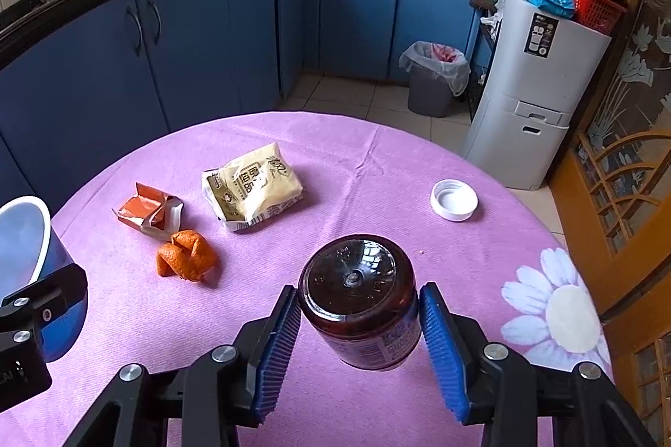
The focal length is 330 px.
Q: If a scanner read the photo column by column starting from the right, which would it reach first: the cream snack wrapper or the white jar lid?
1. the white jar lid
2. the cream snack wrapper
A: 1
Q: Suppose a gust pushed the cream snack wrapper rightward in the camera's view. Would that bring it nearer to the white jar lid side to side?
1. yes
2. no
A: 1
